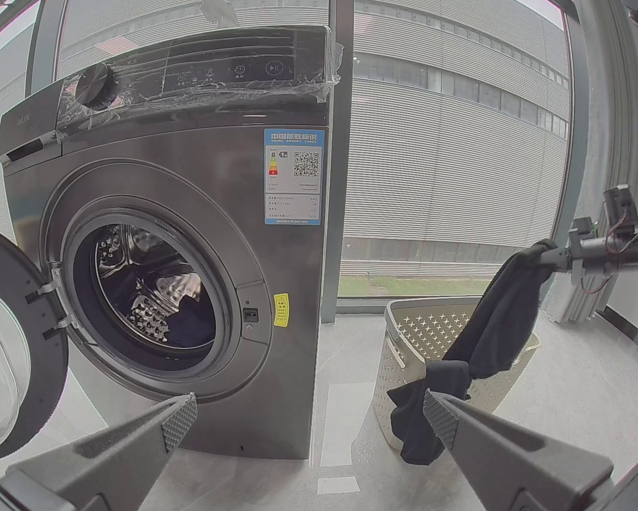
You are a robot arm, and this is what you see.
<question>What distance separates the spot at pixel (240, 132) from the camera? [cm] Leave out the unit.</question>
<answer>24.7</answer>
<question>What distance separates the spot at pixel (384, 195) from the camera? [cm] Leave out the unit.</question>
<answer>104.8</answer>
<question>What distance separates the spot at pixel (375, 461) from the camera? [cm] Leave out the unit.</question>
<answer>50.0</answer>
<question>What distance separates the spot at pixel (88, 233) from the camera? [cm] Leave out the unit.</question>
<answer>27.8</answer>
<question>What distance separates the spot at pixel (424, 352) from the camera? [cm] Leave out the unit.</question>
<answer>69.0</answer>
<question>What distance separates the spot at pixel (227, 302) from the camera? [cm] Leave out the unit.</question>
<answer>32.8</answer>
